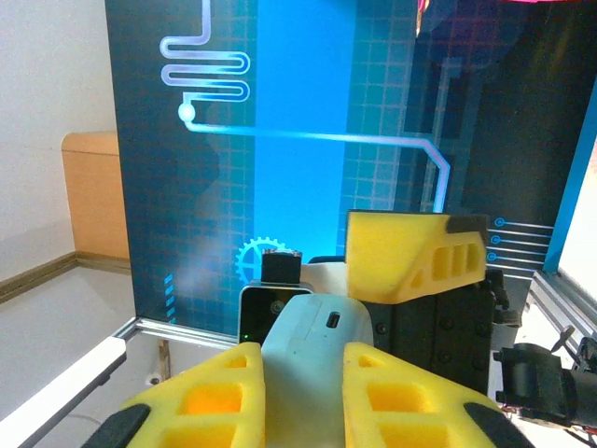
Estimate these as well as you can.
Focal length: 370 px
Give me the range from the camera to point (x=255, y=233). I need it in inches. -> 33.0
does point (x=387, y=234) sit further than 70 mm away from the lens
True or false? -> true
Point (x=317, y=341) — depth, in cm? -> 9.4
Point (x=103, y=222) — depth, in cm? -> 235.7
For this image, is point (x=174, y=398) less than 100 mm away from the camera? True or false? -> true
